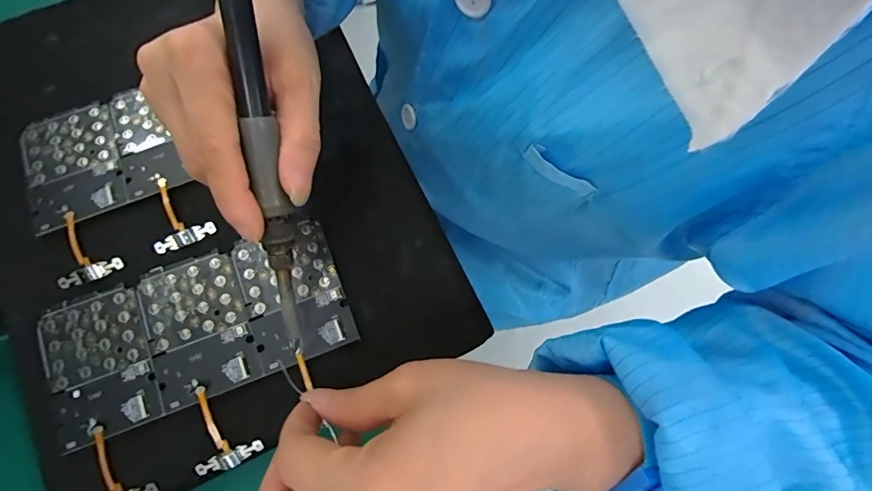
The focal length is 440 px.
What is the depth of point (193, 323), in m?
0.25
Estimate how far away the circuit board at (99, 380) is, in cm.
24.5
